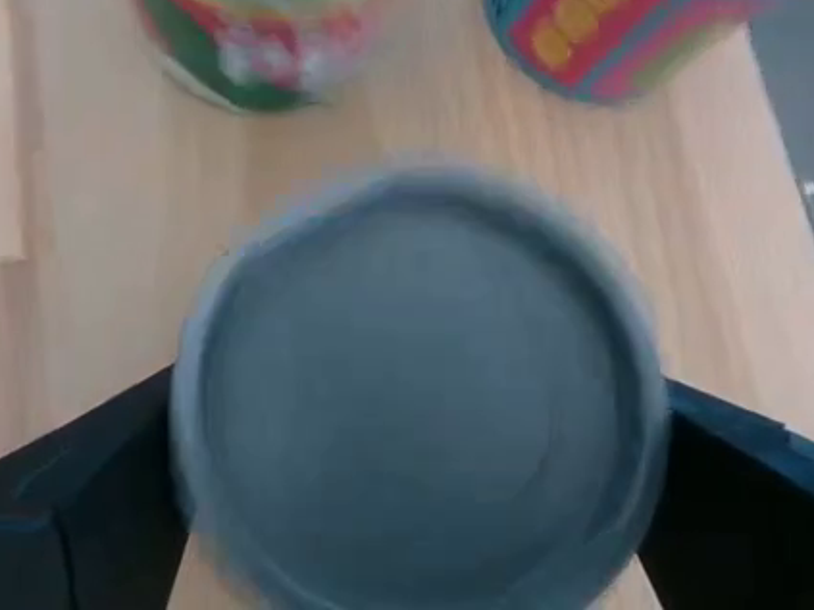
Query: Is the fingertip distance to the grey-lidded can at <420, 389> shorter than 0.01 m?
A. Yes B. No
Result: B
